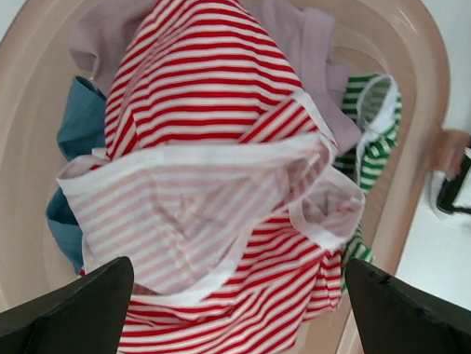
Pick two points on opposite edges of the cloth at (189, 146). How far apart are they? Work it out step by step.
True span ≈ 28.5 cm
Edges: (140, 25), (274, 352)
Apparent span = sqrt((274 - 140)^2 + (352 - 25)^2) = 353 px
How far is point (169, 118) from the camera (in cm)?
24.2
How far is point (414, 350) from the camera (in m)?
0.091
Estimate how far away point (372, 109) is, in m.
0.305
